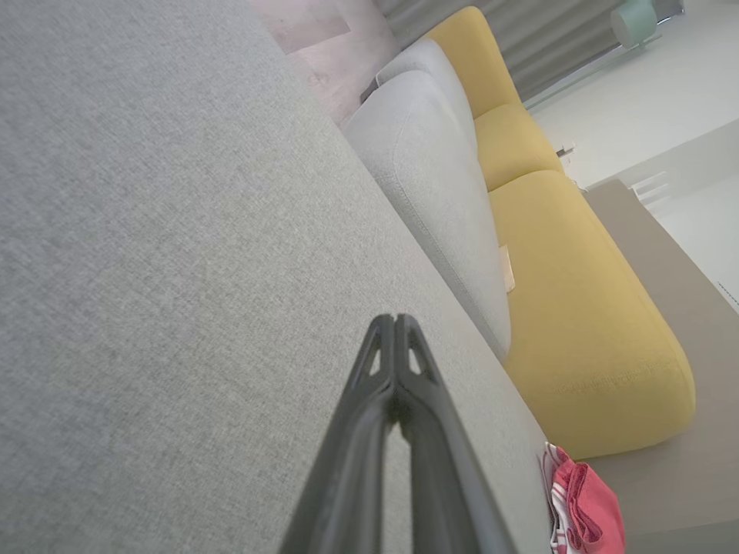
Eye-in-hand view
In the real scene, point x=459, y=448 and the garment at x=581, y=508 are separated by 525 mm, point to point.
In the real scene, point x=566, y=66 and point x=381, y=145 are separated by 3358 mm, point to point.
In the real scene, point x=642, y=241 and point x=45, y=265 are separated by 1695 mm, point to point.
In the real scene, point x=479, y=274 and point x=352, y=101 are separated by 1187 mm, point to point.
